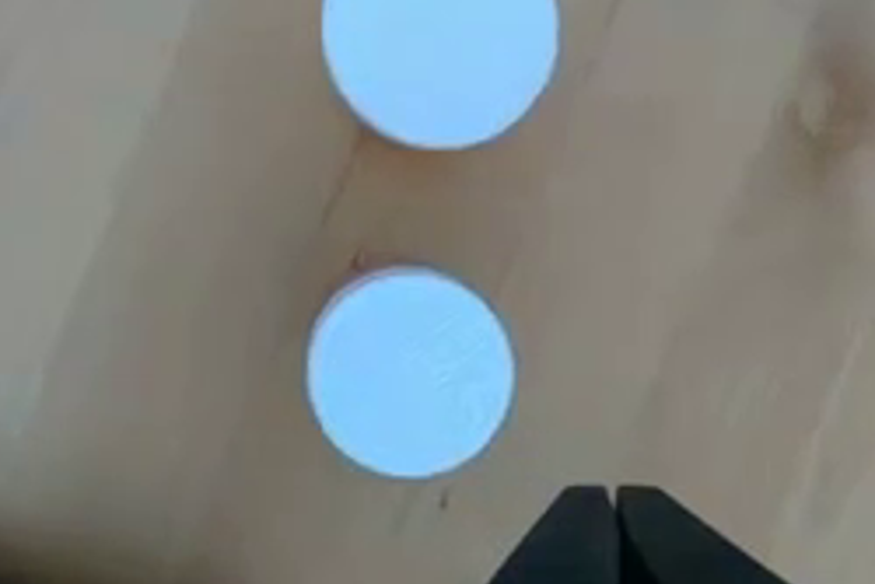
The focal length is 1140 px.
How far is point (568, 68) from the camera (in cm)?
28.4
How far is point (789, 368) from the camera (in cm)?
30.5
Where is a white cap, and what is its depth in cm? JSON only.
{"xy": [439, 12], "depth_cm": 21.3}
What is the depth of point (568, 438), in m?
0.297
